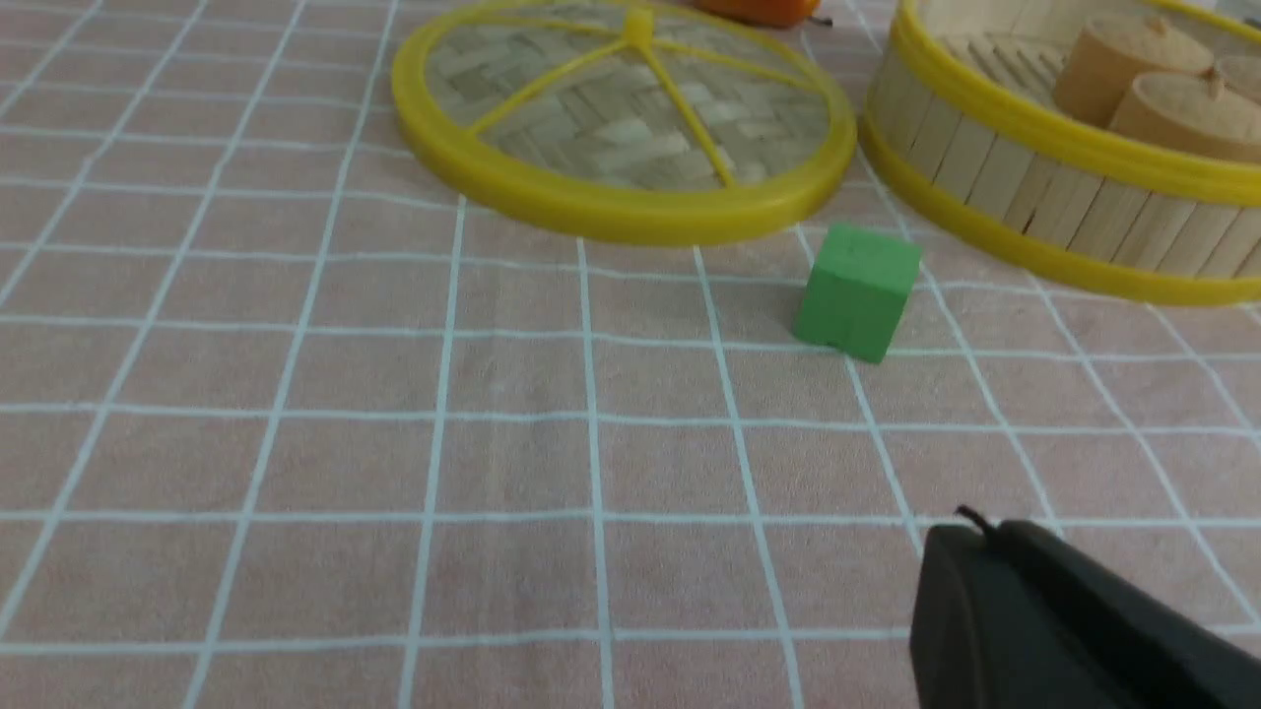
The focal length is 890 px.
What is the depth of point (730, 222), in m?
0.371
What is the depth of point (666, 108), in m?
0.395
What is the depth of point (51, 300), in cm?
29.7
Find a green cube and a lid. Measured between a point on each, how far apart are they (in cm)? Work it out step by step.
Green cube: pixel (864, 272), depth ~ 31.7 cm
Lid: pixel (628, 96), depth ~ 39.5 cm
Offset in the image plane ~ 12.1 cm
Depth offset = 39.5 - 31.7 = 7.8 cm
Straight-line distance = sqrt(offset in the image plane**2 + depth offset**2) = sqrt(12.1**2 + 7.8**2) = 14.4 cm
